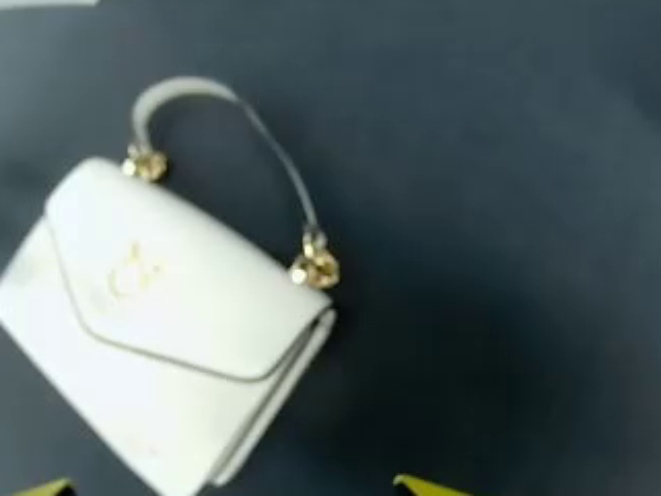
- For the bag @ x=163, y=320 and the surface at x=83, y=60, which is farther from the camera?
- In this photo, of the bag @ x=163, y=320 and the surface at x=83, y=60, the more distant one is the surface at x=83, y=60.
